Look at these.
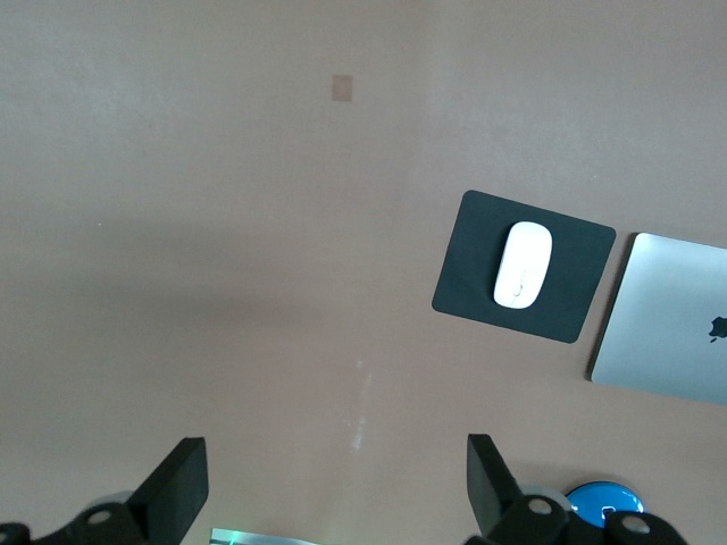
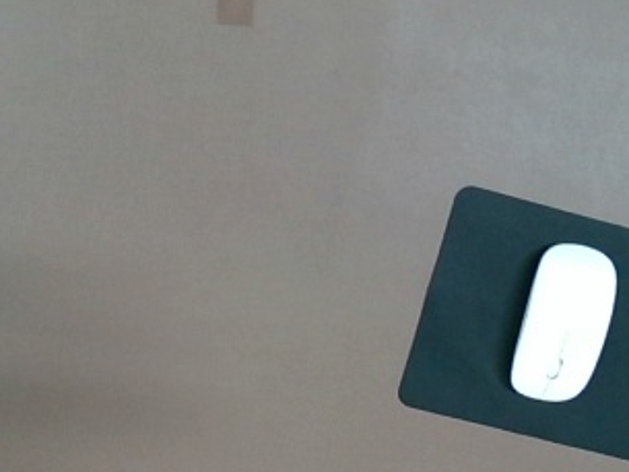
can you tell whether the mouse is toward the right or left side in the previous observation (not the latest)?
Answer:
right
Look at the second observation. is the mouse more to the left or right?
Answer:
right
